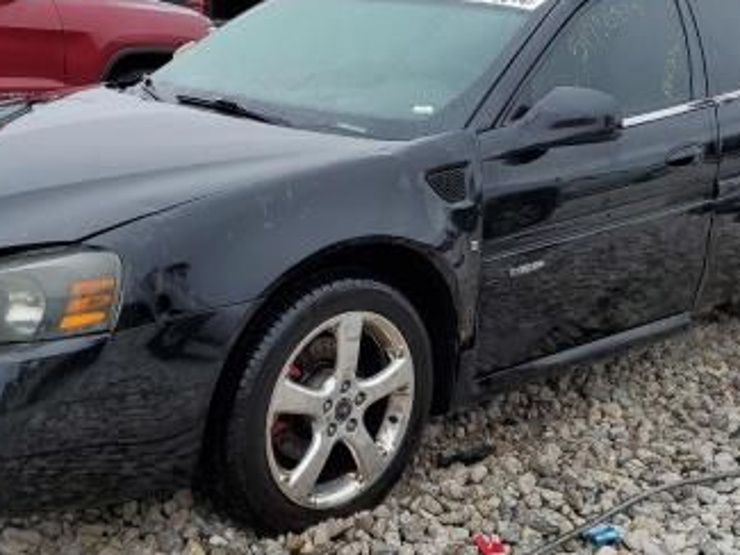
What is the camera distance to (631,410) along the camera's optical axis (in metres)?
3.99

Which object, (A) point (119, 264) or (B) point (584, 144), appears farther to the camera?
(B) point (584, 144)

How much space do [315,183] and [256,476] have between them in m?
0.74

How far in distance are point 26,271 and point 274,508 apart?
88 cm

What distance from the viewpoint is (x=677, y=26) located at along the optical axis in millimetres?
3932

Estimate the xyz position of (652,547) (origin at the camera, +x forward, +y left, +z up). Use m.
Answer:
(3.14, -0.76, -0.73)

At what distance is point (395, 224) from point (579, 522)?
3.35 feet

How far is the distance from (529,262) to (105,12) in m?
4.15

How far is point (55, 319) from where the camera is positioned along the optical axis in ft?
8.21

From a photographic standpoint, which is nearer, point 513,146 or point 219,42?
point 513,146

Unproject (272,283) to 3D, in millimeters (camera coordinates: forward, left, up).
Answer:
(2719, 231, -13)

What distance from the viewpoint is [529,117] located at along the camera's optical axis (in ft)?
10.8

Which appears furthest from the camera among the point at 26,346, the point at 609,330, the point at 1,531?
the point at 609,330

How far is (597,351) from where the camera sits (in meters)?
3.65

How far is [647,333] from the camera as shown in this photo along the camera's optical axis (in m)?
3.82

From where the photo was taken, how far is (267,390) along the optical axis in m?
2.77

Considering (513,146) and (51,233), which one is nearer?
(51,233)

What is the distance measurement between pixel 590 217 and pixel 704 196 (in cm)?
59

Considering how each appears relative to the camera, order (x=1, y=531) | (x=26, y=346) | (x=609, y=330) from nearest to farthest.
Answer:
(x=26, y=346)
(x=1, y=531)
(x=609, y=330)

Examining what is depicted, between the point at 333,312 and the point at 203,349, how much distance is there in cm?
38

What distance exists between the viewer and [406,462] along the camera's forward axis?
126 inches

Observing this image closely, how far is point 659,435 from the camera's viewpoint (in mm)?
3830

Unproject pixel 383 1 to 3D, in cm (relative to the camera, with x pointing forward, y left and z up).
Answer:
(388, -5, 93)
